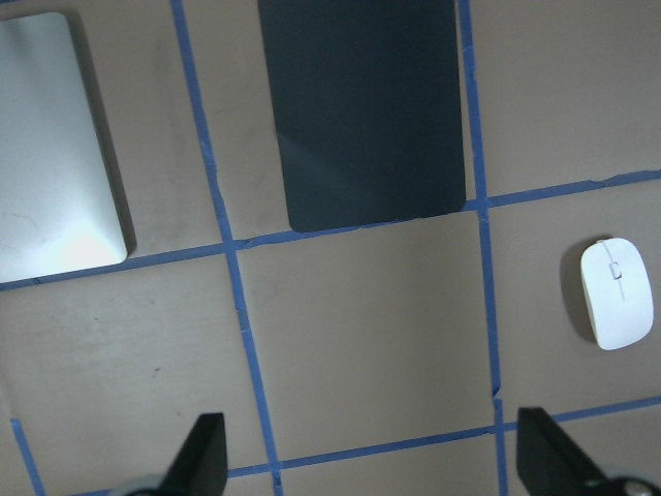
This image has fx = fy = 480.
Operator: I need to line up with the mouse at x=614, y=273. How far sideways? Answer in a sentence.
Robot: The left/right gap between the gripper fingers and the mouse at x=614, y=273 measures 24.9 centimeters to the right.
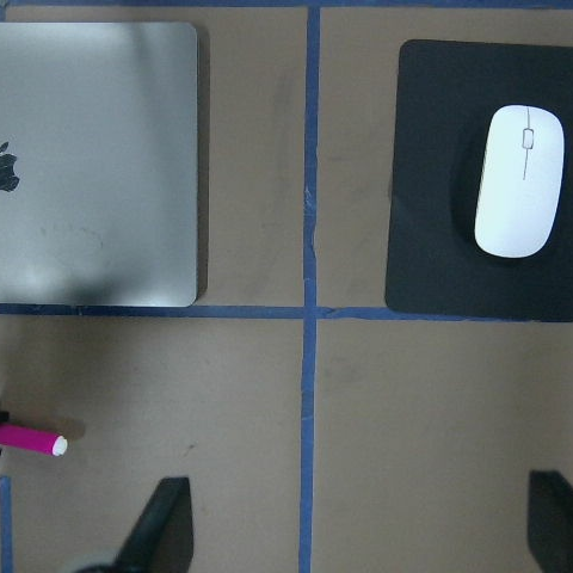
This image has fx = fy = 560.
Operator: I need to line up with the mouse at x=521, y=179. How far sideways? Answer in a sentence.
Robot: The left/right gap between the gripper fingers and the mouse at x=521, y=179 measures 13.8 centimeters to the right.
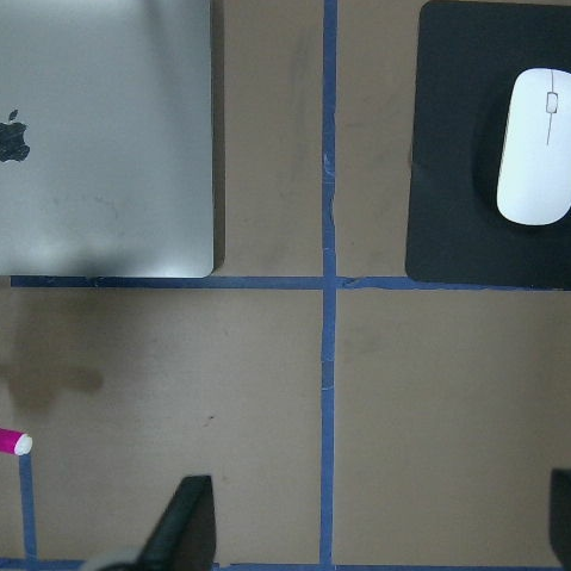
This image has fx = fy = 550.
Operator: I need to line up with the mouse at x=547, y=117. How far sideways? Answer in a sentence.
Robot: The left/right gap between the gripper fingers and the mouse at x=547, y=117 measures 13.7 centimeters to the right.
